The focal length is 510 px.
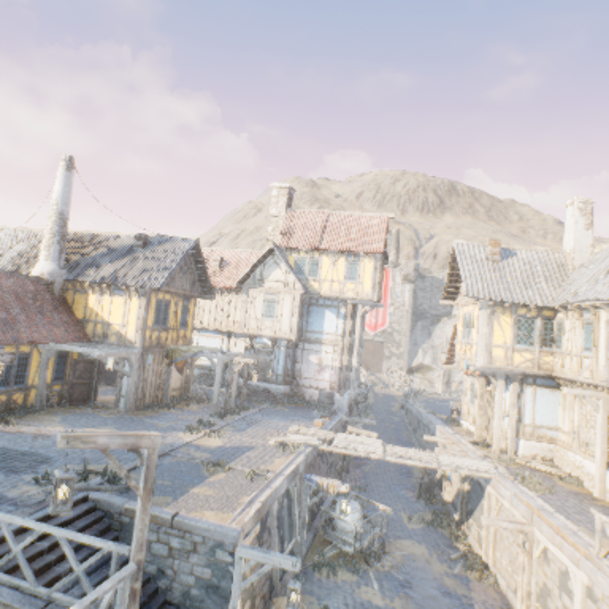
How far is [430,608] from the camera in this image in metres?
17.2

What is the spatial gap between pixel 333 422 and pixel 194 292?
10370mm

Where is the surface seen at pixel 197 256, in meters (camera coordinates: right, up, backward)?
(-5.99, 2.72, -27.37)

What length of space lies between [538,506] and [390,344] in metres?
49.9

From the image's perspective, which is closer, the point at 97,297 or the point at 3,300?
the point at 3,300

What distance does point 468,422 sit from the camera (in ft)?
103

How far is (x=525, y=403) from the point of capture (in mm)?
24625

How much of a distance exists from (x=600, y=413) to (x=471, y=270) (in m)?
7.90

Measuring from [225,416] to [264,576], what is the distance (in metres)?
11.3

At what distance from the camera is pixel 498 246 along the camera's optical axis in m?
25.6

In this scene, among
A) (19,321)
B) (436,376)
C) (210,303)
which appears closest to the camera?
(19,321)

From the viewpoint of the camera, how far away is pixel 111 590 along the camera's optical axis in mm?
7076

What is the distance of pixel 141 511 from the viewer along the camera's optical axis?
25.5ft

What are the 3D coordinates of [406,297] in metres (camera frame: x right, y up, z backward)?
(12.80, 1.19, -67.58)

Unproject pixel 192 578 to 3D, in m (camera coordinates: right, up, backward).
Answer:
(-2.72, -6.43, -12.36)

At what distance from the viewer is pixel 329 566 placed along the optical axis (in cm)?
1817

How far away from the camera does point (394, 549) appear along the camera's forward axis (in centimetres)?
2117

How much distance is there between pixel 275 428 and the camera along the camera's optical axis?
2432 centimetres

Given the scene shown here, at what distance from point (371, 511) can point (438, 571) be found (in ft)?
18.2

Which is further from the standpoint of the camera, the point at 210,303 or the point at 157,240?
the point at 210,303

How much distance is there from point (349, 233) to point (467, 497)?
55.4 feet

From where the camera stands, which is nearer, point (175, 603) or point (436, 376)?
point (175, 603)

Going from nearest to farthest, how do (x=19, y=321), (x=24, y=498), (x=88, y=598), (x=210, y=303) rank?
1. (x=88, y=598)
2. (x=24, y=498)
3. (x=19, y=321)
4. (x=210, y=303)
